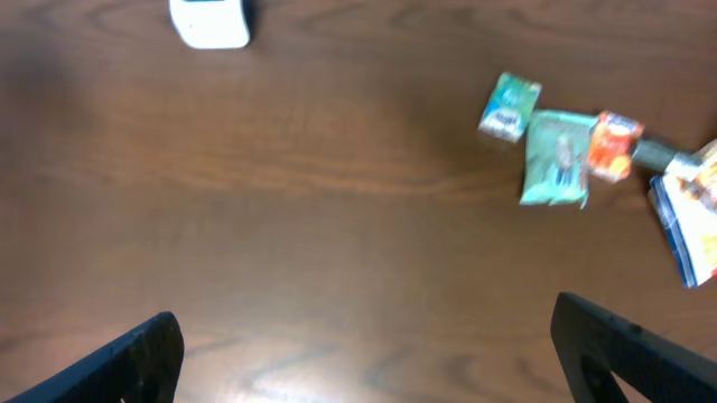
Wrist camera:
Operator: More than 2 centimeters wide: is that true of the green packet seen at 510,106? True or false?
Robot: True.
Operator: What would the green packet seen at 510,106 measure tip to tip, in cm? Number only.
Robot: 8.3
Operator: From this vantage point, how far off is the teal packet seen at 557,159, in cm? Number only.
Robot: 43.1
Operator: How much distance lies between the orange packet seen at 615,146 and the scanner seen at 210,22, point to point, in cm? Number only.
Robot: 52.7
